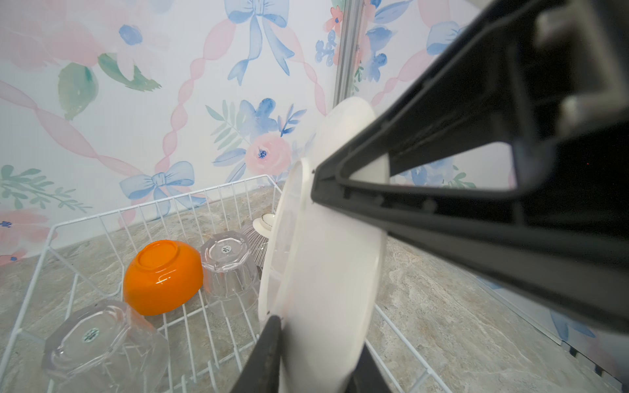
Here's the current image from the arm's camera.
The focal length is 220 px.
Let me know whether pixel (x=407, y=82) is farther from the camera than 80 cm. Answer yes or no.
no
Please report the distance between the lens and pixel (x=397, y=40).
50.1 cm
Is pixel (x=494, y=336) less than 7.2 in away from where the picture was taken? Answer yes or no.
no
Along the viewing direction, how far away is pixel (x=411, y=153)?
7.9 cm
